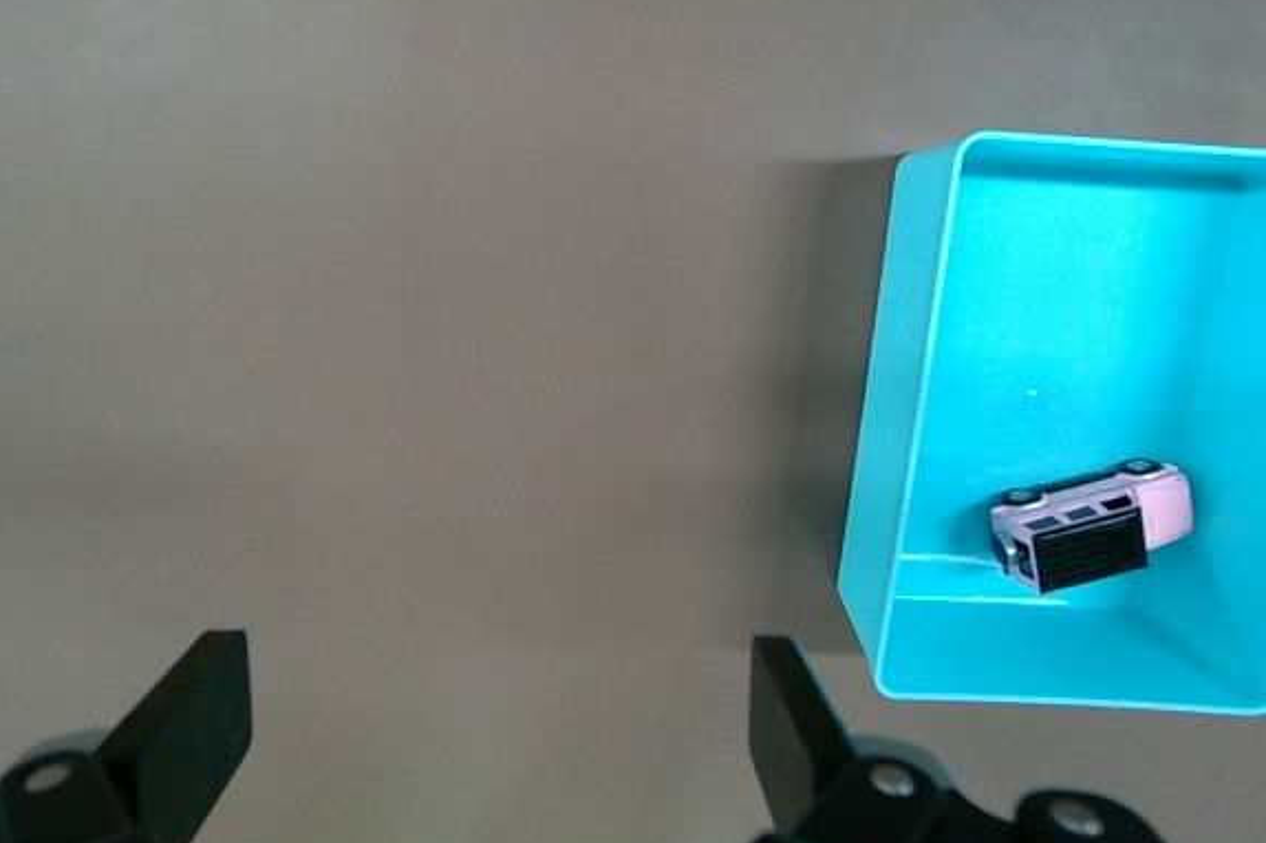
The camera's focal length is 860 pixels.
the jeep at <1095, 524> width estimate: 6.2 centimeters.
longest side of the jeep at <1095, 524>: 13.1 centimeters.
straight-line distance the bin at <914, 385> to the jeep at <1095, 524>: 18.7 centimeters.
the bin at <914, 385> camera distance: 44.5 centimeters.
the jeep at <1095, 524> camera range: 52.2 centimeters.
